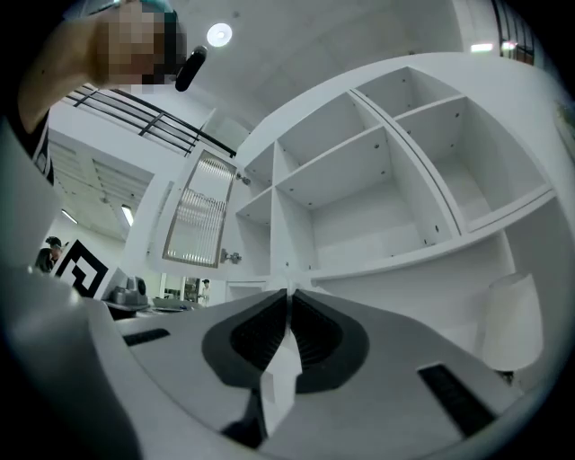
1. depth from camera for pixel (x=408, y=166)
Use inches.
Around 9.2 in.
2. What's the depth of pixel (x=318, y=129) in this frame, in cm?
Looks like 54.9 cm.
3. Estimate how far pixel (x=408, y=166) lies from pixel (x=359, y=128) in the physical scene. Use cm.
Estimated: 44.4 cm.
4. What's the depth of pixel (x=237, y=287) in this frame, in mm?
Pixel (x=237, y=287) sits about 516 mm away.
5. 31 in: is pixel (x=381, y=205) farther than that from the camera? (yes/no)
No
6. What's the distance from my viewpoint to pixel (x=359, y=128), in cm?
Roughly 51.7 cm from the viewpoint.
